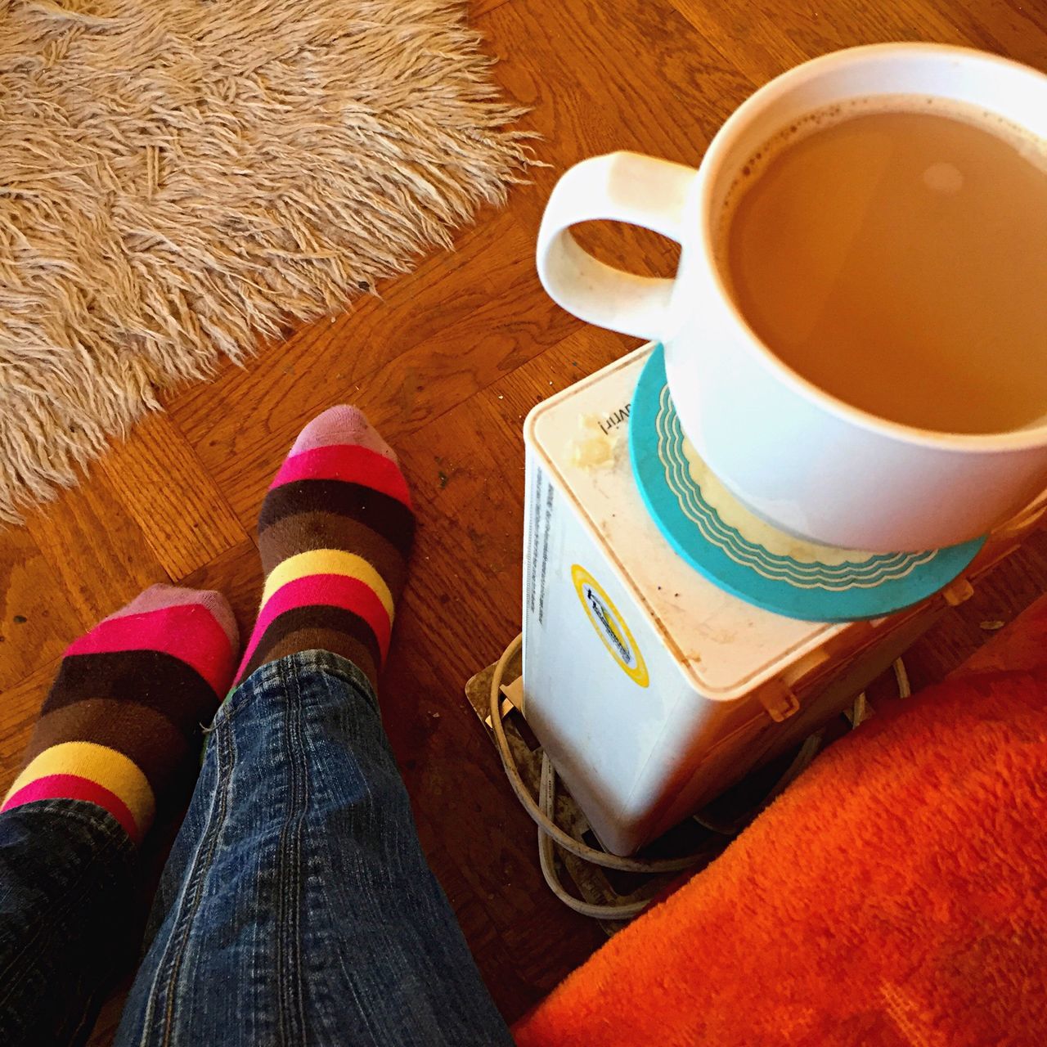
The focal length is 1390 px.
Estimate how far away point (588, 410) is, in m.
0.428
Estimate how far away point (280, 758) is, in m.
0.555
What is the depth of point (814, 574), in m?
0.406
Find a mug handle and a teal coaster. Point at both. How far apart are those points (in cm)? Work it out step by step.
Mug handle: at (621, 203), depth: about 34.9 cm
Teal coaster: at (761, 543), depth: about 40.6 cm
Difference across the image: about 9.7 cm
Depth difference = 40.6 - 34.9 = 5.7 cm
Straight-line distance = sqrt(difference across the image^2 + depth difference^2) = sqrt(9.7^2 + 5.7^2) = 11.3 cm
